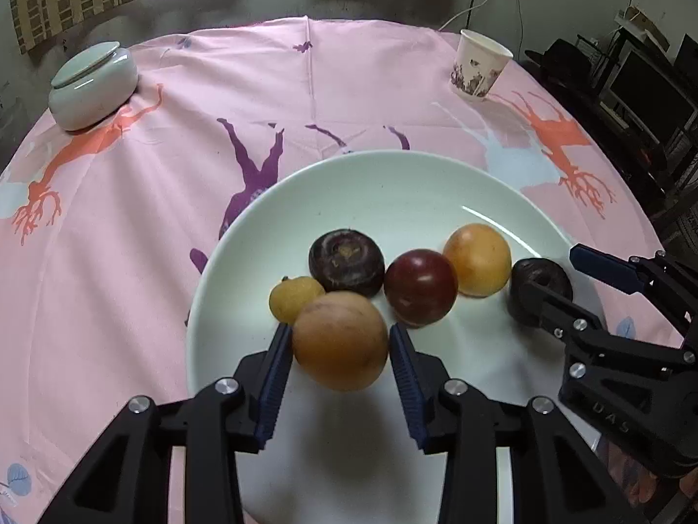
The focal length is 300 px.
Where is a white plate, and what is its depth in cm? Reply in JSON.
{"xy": [389, 188], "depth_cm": 20.0}
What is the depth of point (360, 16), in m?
0.780
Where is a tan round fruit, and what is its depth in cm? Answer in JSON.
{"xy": [340, 342], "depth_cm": 9.9}
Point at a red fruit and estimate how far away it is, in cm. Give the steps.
Location: (421, 293)
Edges: (389, 303), (453, 270)
Span in the image = √((453 - 389)² + (303 - 270)²) = 72 px
Real span ≈ 3.7 cm
Distance = focal length × real span / span in the image = 300 × 3.7 / 72 = 15.4 cm
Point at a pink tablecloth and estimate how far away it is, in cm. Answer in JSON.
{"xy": [144, 237], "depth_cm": 18.2}
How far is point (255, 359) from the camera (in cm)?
9.4
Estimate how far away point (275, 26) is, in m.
0.401
